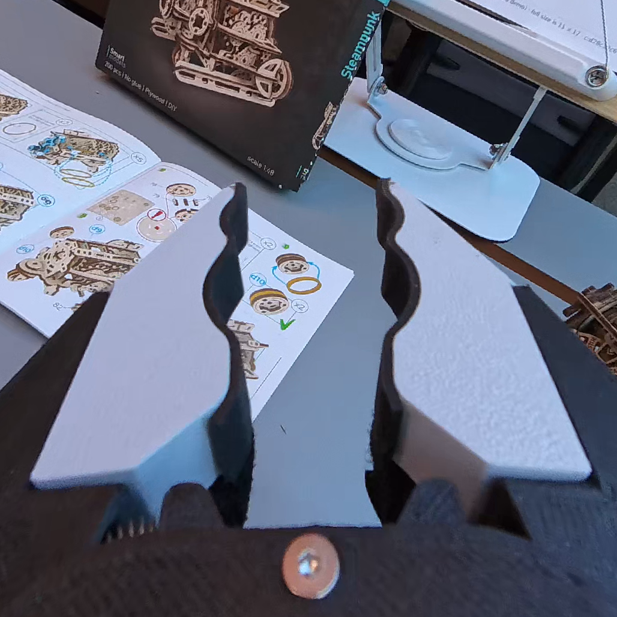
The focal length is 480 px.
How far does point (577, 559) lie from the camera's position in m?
0.059

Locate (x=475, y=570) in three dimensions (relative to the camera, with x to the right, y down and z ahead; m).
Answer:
(0.017, 0.026, 0.055)

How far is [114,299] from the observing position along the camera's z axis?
0.093 m

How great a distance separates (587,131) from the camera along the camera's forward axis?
1.062 meters

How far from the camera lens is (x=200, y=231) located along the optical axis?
110 mm

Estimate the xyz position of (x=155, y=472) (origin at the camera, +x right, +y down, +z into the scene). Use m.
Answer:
(-0.020, 0.020, 0.069)

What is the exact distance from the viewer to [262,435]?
0.224 metres

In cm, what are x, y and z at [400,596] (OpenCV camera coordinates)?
(0.9, 2.7, 5.3)

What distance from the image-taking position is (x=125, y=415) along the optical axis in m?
0.074

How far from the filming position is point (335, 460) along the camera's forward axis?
0.741 feet

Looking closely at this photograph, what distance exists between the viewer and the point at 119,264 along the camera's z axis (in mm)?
252

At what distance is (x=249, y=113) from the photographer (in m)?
0.310
